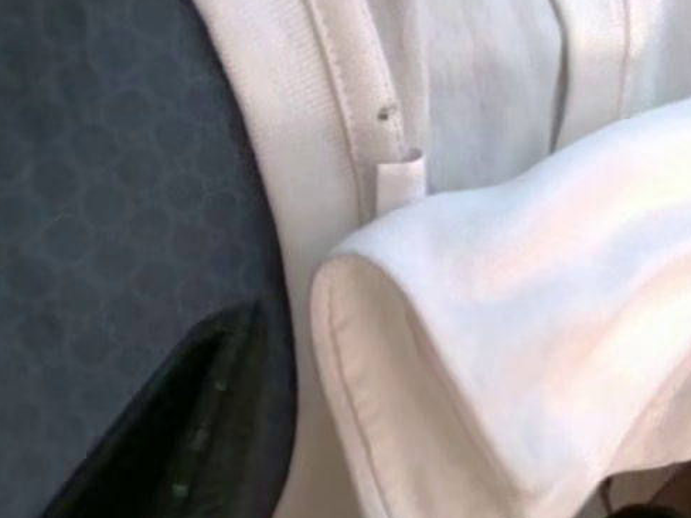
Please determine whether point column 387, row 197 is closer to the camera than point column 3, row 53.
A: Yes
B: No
B
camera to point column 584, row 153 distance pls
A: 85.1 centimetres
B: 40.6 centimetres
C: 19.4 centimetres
C
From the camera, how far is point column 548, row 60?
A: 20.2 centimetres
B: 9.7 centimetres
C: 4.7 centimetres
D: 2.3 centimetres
A
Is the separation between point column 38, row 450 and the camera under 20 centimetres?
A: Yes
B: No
A
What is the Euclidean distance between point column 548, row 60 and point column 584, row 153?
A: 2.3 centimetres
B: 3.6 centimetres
A
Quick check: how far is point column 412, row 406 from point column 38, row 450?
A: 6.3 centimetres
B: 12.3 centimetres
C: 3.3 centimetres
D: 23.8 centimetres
A
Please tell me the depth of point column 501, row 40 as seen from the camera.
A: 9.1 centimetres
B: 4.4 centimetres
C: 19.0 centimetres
C
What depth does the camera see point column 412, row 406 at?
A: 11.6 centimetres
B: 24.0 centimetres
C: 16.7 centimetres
C
